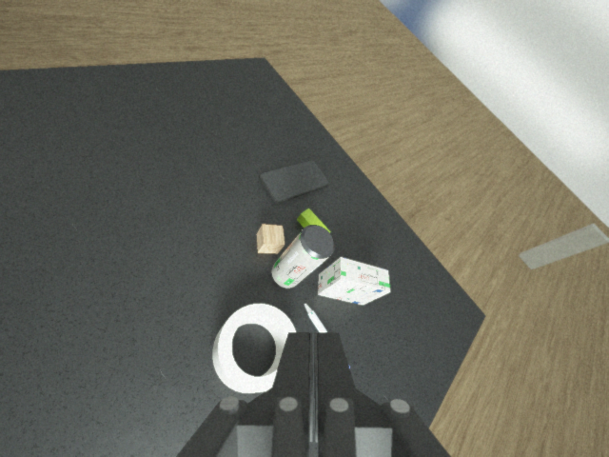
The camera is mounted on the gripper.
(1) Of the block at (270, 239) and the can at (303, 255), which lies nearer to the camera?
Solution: can
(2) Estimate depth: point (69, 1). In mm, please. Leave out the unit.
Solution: 1663
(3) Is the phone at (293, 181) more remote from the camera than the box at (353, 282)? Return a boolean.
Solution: True
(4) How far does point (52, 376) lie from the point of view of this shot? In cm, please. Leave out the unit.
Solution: 31.3
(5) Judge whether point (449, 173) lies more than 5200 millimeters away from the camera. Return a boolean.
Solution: False
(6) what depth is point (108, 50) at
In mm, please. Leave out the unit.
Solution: 1597
